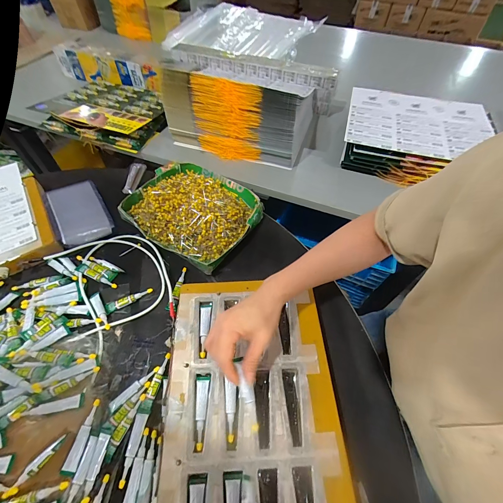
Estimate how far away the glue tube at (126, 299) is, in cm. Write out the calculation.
Opposite edges: (105, 310), (152, 289)
True span ≈ 9.2 cm
Span in pixels = sqrt((152 - 105)^2 + (310 - 289)^2) = 51 px
Focal length ≈ 270 px
Distance from the camera = focal length * true span / span in pixels = 270 * 9.2 / 51 = 48.7 cm
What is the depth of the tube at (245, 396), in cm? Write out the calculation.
Opposite edges: (240, 361), (252, 432)
True span ≈ 8.9 cm
Span in pixels = sqrt((252 - 240)^2 + (432 - 361)^2) = 72 px
Distance from the camera = focal length * true span / span in pixels = 270 * 8.9 / 72 = 33.4 cm
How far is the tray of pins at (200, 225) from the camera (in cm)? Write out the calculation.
Opposite edges: (143, 185), (240, 241)
True span ≈ 24.2 cm
Span in pixels = sqrt((240 - 143)^2 + (241 - 185)^2) = 112 px
Distance from the camera = focal length * true span / span in pixels = 270 * 24.2 / 112 = 58.3 cm
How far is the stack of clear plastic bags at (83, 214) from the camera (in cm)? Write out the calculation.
Opposite edges: (68, 185), (89, 242)
True span ≈ 13.1 cm
Span in pixels = sqrt((89 - 68)^2 + (242 - 185)^2) = 61 px
Distance from the camera = focal length * true span / span in pixels = 270 * 13.1 / 61 = 58.0 cm
